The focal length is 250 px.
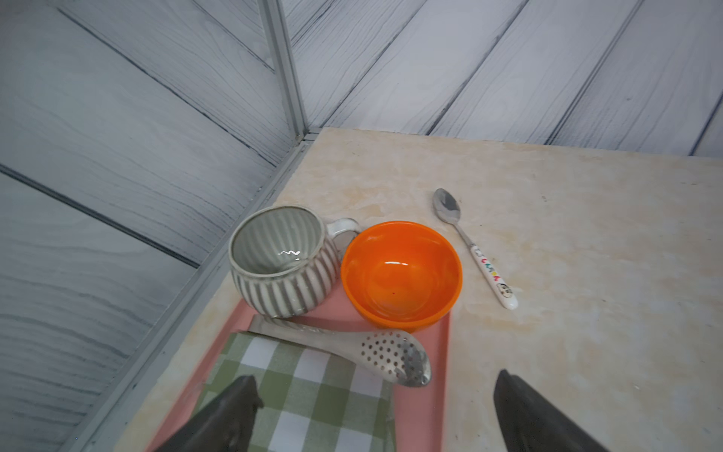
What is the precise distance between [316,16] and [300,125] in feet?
0.56

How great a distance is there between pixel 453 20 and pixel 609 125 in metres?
0.33

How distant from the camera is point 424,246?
0.866 ft

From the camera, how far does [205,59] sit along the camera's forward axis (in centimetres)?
34.2

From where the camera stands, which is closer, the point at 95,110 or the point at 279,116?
the point at 95,110

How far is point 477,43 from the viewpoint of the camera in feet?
1.33

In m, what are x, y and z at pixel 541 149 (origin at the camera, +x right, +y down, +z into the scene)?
(0.314, -0.154, 0.463)

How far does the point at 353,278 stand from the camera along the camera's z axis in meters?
0.24

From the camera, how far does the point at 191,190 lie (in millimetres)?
348

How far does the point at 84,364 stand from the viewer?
253mm

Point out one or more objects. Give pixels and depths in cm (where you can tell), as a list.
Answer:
- orange plastic bowl (401, 274): 27.2 cm
- perforated metal spoon (390, 356): 18.6 cm
- ribbed grey ceramic mug (281, 266)
- green-checked cloth (305, 400): 19.7 cm
- pink plastic tray (424, 407): 21.3 cm

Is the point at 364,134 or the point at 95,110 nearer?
the point at 95,110

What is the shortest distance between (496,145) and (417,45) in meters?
0.22

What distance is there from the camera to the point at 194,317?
0.28 metres

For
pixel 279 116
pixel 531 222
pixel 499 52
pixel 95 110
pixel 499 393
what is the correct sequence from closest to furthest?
1. pixel 499 393
2. pixel 95 110
3. pixel 531 222
4. pixel 499 52
5. pixel 279 116

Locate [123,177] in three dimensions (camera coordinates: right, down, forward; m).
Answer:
(-0.268, -0.064, 0.274)

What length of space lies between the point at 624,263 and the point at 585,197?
0.375 feet

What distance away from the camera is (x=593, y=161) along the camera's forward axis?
17.11 inches
